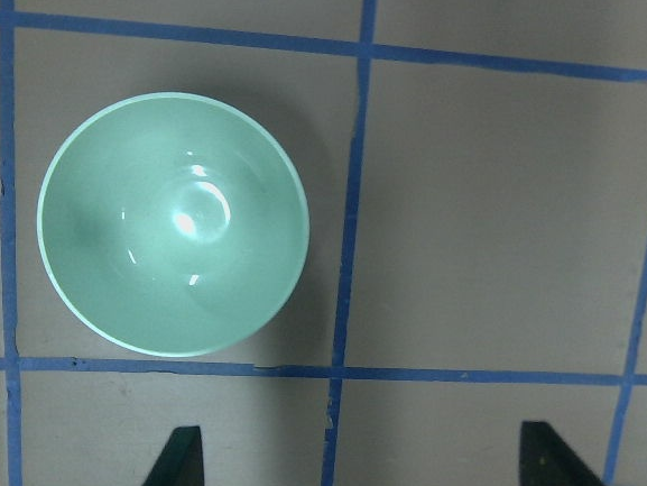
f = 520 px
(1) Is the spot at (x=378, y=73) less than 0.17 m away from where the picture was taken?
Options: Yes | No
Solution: No
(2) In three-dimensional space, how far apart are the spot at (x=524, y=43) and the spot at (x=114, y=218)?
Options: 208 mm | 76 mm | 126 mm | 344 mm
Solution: 344 mm
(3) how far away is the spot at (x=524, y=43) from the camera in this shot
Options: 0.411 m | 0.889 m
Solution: 0.411 m
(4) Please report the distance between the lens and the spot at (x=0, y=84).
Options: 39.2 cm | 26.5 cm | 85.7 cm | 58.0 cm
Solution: 39.2 cm
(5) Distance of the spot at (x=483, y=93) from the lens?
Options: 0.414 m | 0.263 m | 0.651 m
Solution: 0.414 m
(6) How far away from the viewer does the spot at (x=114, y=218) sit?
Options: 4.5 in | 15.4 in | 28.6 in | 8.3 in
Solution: 15.4 in
